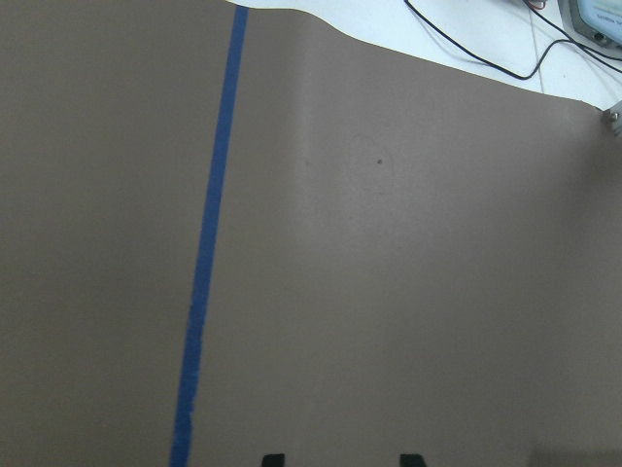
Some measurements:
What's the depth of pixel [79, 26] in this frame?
0.32 meters.
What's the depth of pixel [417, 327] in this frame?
0.31 meters.
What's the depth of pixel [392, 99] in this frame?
0.38 meters.
